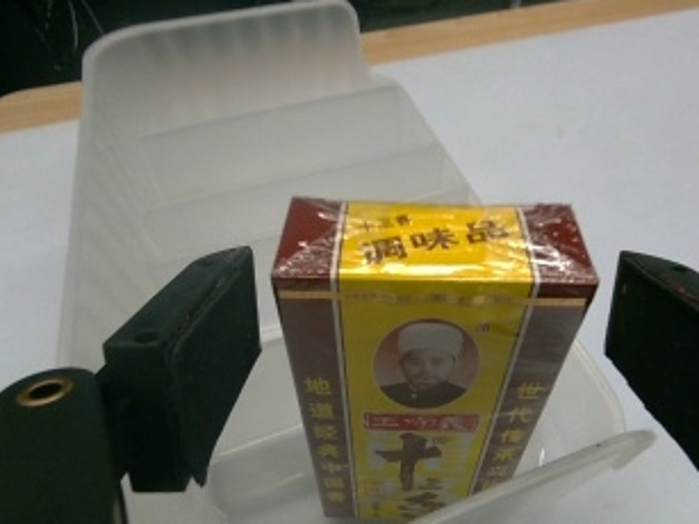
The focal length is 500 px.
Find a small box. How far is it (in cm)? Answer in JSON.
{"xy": [433, 295], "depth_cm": 9.2}
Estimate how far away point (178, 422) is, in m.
0.068
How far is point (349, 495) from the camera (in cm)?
15.1
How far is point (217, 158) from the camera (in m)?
0.237
